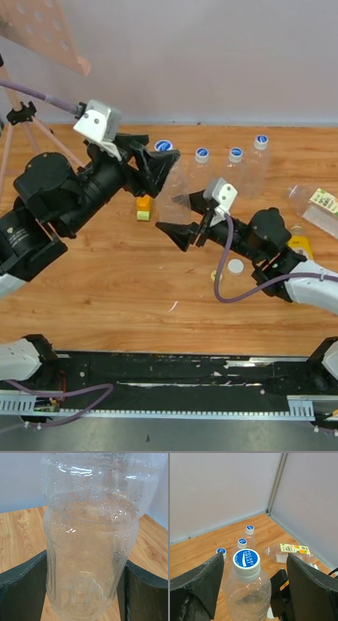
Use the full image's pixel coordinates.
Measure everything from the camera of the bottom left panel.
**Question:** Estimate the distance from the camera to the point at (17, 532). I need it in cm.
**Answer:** 55.0 cm.

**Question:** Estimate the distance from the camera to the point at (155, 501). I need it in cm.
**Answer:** 66.6 cm.

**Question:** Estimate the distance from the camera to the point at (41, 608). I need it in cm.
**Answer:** 12.1 cm.

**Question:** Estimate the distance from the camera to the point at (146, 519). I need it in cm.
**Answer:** 66.6 cm.

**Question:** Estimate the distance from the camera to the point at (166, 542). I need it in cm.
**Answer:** 55.9 cm.

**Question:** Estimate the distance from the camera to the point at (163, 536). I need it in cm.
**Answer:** 58.9 cm.

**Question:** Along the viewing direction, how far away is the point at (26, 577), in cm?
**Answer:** 9.1 cm.

